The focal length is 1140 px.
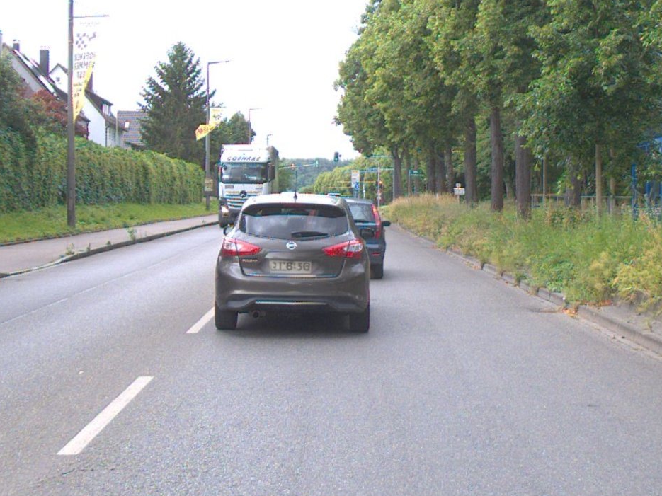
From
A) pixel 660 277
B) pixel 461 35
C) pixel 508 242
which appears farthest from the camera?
pixel 461 35

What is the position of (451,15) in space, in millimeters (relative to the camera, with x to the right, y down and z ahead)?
(3466, -6379, 32640)

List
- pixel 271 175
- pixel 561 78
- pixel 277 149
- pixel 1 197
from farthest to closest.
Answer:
1. pixel 277 149
2. pixel 271 175
3. pixel 1 197
4. pixel 561 78

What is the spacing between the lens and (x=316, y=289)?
12293mm

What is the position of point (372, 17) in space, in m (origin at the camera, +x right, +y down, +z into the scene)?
(2.00, -10.57, 54.51)

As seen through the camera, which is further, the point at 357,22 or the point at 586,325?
the point at 357,22

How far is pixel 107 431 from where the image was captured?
760cm

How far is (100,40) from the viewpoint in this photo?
134 ft

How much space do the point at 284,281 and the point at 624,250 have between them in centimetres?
529

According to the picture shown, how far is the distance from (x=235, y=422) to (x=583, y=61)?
16259mm

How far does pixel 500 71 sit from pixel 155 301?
14974 millimetres

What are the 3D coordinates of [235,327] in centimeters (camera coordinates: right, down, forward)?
(-106, 84, 1284)

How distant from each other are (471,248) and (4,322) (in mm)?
16514

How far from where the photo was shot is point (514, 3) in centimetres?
3086

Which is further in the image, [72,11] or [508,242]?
[72,11]

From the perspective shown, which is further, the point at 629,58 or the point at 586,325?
the point at 629,58

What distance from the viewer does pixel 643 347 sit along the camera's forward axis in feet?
39.8

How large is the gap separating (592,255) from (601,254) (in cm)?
34

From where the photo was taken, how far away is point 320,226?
12245 mm

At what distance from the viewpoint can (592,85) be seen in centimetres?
2264

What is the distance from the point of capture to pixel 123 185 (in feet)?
201

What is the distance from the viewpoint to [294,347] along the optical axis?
1190 centimetres

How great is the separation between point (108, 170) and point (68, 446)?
1999 inches
